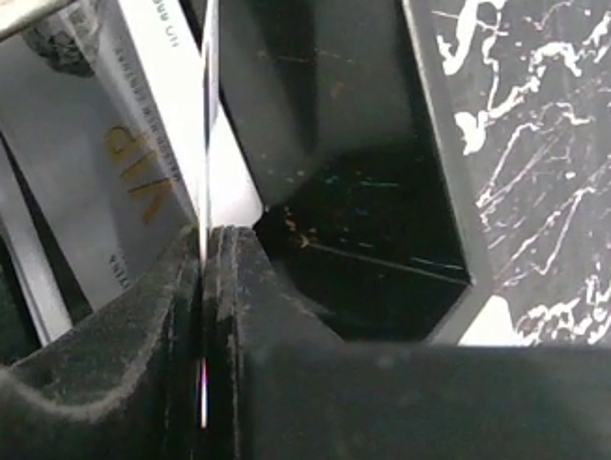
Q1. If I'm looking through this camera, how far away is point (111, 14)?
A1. 6.6 in.

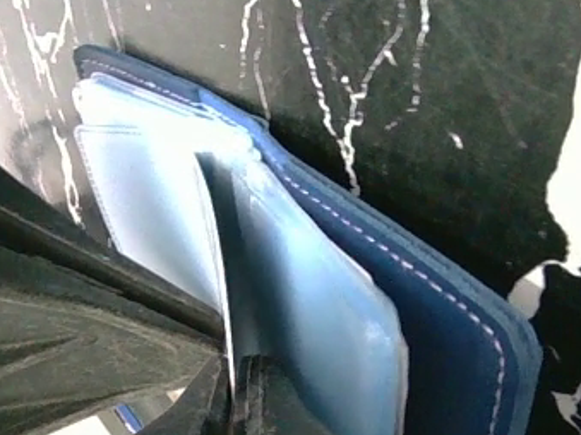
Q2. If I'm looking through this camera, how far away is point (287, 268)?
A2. 5.0 in.

